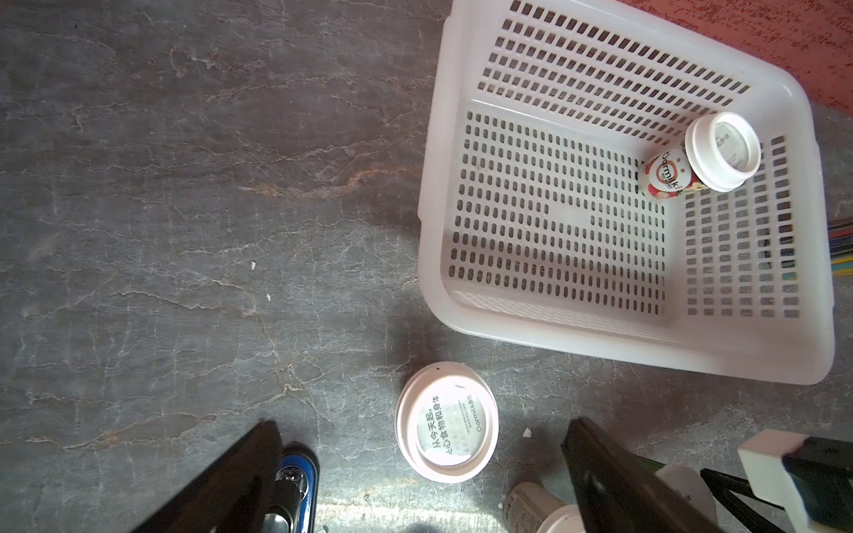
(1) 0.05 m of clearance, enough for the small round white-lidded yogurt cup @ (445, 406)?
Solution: Nope.
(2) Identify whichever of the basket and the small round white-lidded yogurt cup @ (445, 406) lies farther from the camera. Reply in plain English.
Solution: I think the basket.
